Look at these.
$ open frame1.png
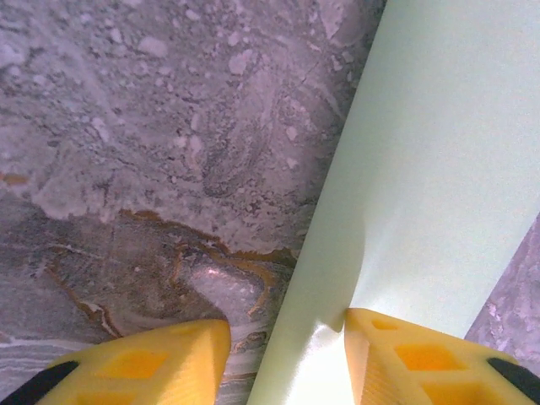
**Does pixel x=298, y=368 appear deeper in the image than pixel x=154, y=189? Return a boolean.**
true

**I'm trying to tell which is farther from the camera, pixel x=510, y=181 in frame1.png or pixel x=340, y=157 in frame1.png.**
pixel x=510, y=181 in frame1.png

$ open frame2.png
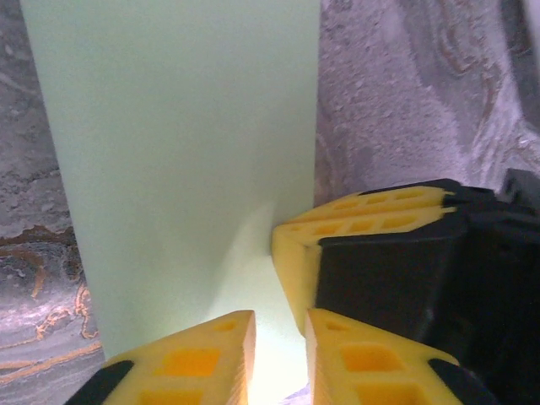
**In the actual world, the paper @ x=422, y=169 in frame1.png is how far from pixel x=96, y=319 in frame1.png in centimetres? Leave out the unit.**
9.0

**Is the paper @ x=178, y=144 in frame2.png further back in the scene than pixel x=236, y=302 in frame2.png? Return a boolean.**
false

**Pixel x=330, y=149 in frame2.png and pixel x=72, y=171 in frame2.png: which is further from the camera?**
pixel x=330, y=149 in frame2.png

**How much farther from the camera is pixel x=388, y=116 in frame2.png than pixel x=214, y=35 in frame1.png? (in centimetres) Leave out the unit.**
8.9

